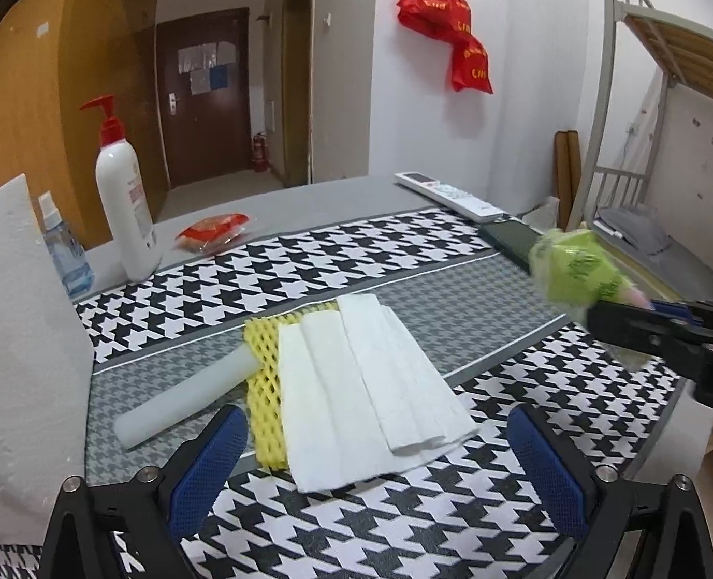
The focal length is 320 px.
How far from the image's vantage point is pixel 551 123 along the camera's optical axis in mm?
1568

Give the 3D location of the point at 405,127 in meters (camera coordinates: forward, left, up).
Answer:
(1.266, -0.205, 0.718)

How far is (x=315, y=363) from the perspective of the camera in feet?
0.607

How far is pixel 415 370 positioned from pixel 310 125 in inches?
79.75

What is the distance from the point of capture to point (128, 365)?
0.195 m

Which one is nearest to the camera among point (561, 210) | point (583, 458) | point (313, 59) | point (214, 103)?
point (583, 458)

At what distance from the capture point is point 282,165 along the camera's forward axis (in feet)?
9.027

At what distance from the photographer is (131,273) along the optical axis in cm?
27.4

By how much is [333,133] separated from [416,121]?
49.1 centimetres

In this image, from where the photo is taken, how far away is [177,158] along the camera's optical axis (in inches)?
118.59

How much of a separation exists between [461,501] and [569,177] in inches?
91.97

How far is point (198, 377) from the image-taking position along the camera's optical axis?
0.172 meters

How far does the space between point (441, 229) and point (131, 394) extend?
352 millimetres

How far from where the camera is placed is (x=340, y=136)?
149.9 cm

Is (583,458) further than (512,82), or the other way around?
(512,82)

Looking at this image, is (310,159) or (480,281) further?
(310,159)

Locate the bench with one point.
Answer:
(374,549)

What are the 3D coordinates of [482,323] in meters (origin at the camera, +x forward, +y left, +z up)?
(0.232, -0.097, -0.026)
